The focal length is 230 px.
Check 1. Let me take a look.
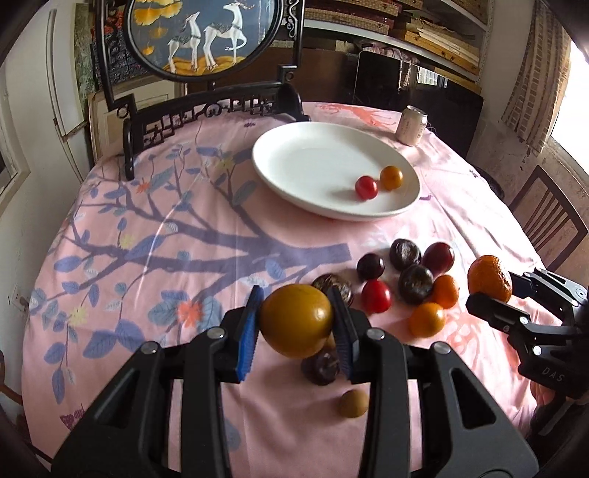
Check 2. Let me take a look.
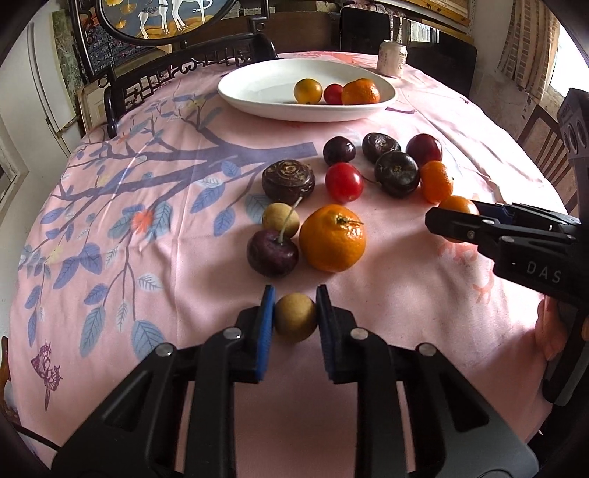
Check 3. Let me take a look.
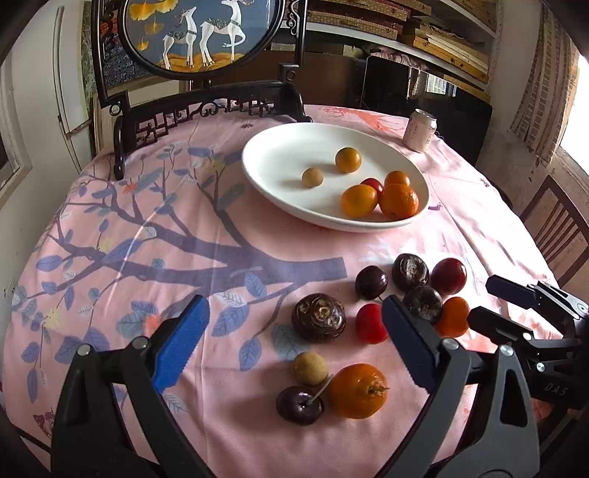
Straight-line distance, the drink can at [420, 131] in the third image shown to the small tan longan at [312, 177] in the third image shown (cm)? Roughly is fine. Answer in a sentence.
I'd say 32 centimetres.
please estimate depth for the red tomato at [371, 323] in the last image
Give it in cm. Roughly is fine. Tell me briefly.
Approximately 15 centimetres.
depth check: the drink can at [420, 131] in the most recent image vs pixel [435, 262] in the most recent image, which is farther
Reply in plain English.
The drink can at [420, 131] in the most recent image, I'd say.
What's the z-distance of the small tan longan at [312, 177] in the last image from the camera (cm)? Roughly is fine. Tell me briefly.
About 26 centimetres.
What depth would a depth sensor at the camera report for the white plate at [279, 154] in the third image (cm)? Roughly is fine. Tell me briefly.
32 centimetres or so.
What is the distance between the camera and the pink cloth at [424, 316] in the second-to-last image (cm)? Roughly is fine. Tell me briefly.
12 centimetres or so.
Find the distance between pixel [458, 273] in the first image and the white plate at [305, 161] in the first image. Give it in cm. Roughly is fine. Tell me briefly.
About 28 centimetres, straight-line.
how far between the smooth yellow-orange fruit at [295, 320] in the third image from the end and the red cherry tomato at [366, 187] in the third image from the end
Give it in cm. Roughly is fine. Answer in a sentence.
It's about 23 centimetres.
